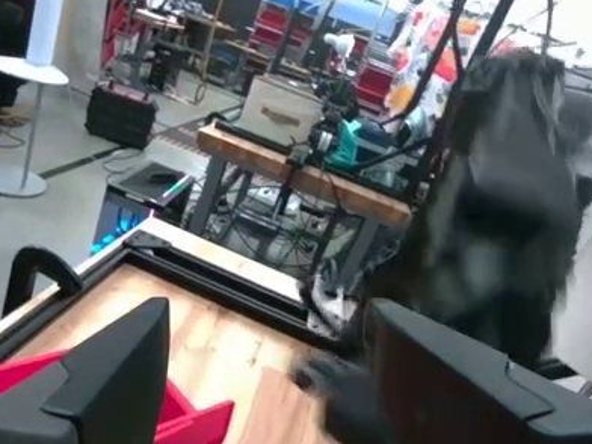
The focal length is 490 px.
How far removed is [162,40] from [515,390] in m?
5.202

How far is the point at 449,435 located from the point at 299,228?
291.2cm

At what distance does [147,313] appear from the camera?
0.302ft

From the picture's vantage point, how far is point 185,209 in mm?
2024

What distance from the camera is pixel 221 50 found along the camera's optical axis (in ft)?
15.751

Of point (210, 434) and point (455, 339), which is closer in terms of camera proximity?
point (455, 339)

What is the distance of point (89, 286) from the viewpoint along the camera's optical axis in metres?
0.592

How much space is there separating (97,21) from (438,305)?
4.491 metres

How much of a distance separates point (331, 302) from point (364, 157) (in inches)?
45.04

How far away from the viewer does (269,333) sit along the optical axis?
0.680 meters

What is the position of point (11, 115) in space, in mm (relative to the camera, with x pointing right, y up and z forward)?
(-2051, 772, 3295)

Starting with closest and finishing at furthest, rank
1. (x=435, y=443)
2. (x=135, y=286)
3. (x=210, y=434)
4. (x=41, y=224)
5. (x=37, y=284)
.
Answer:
(x=435, y=443) → (x=210, y=434) → (x=37, y=284) → (x=135, y=286) → (x=41, y=224)

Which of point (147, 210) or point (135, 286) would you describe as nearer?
point (135, 286)

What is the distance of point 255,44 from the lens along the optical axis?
476.2 centimetres

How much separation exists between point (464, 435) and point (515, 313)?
200 mm

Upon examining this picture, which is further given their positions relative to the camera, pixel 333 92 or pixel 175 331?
pixel 333 92

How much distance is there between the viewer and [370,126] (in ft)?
6.232

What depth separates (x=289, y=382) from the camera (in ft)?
1.953

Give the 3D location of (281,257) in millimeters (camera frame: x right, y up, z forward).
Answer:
(-89, -198, 2717)

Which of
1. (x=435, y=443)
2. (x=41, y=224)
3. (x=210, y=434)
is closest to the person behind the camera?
(x=435, y=443)

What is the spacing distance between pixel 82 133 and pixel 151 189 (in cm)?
220.2

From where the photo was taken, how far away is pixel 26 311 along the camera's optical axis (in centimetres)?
49.4

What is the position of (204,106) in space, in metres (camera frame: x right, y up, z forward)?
(-0.957, 1.192, 5.017)
